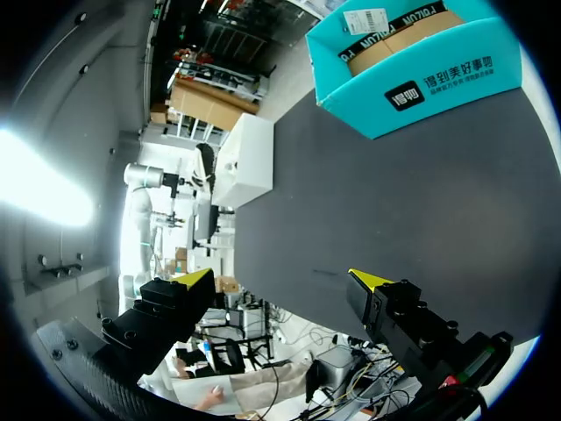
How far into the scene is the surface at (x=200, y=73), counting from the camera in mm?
2420 millimeters
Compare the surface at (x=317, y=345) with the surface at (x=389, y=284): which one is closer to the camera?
the surface at (x=389, y=284)
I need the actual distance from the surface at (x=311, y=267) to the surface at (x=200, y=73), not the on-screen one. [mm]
3510 millimeters
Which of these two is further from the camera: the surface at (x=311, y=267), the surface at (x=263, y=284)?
the surface at (x=263, y=284)
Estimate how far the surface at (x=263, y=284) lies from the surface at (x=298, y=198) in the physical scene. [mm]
349 millimeters
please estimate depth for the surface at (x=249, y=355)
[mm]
1869 millimeters
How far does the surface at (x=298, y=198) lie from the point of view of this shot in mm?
535 millimeters
